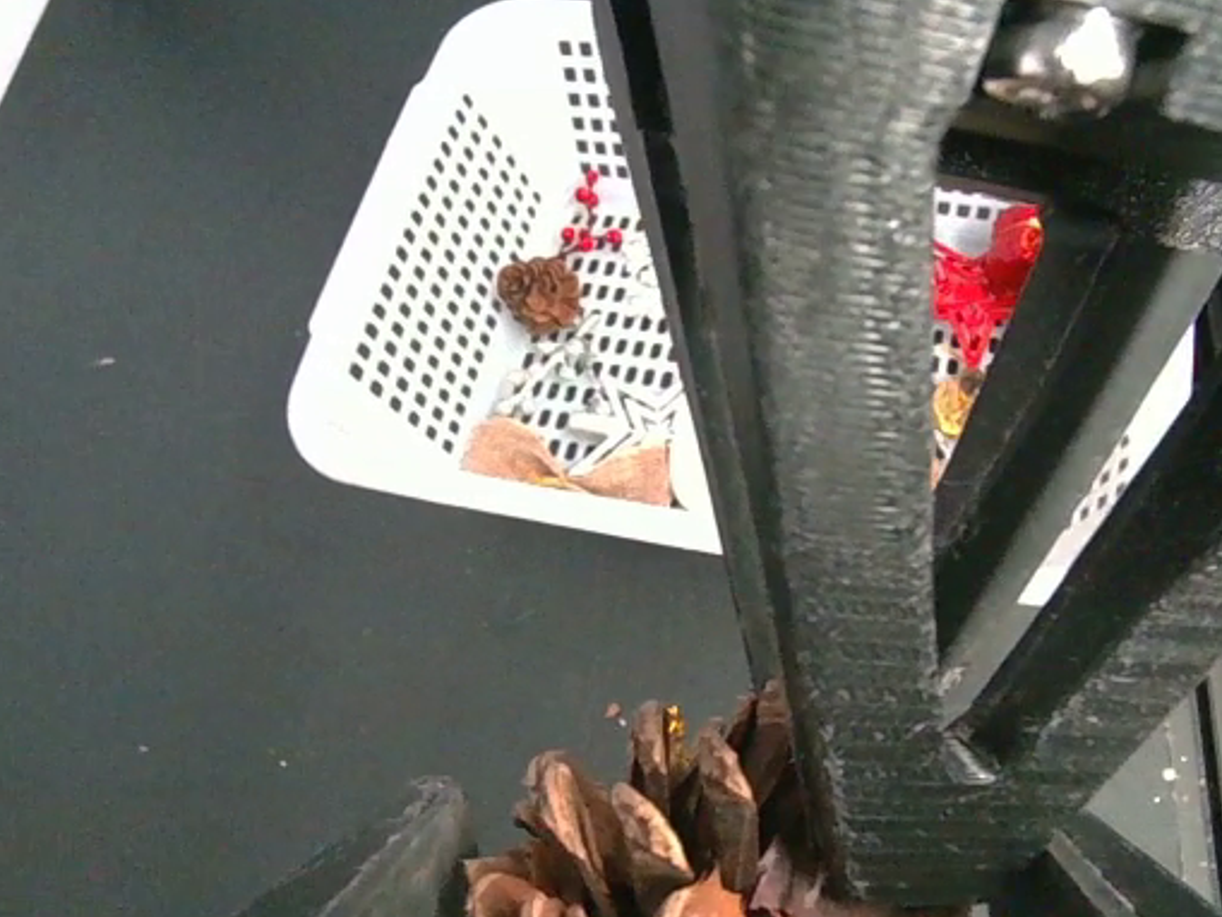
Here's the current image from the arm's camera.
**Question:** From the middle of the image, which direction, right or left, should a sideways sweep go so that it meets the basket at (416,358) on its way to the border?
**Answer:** left

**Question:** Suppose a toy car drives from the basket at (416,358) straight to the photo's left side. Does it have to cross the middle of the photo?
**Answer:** no

